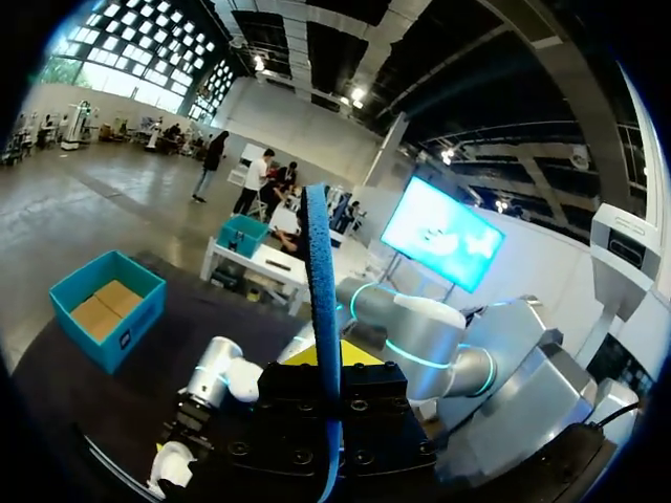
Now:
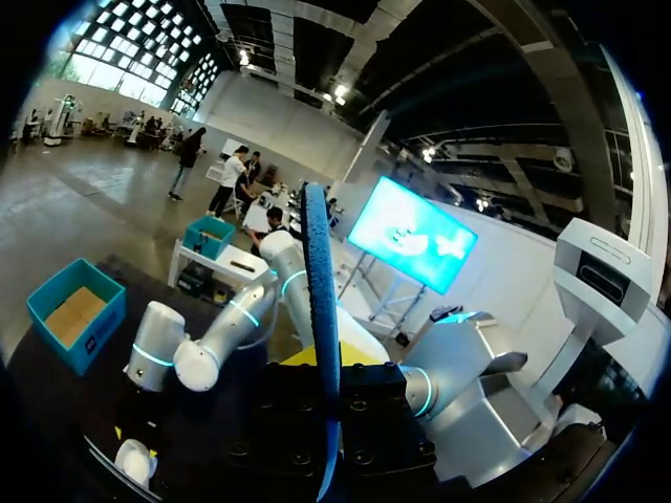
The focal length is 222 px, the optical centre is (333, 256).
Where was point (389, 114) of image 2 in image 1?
[407, 116]
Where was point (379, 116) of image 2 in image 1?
[396, 119]
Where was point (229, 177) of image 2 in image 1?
[253, 180]
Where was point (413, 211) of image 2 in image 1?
[444, 211]
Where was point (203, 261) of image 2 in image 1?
[239, 259]
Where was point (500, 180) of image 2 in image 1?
[519, 181]
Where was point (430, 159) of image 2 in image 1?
[449, 161]
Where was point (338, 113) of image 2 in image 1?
[356, 117]
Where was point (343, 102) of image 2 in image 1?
[360, 105]
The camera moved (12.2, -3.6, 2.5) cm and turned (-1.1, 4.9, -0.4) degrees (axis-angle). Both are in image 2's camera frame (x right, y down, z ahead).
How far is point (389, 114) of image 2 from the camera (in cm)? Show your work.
In image 1: (407, 116)
Lens distortion: too large to triangulate
Estimated depth ≈ 565.8 cm
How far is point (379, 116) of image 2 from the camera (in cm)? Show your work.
In image 1: (396, 119)
Lens distortion: too large to triangulate
Estimated depth ≈ 591.7 cm
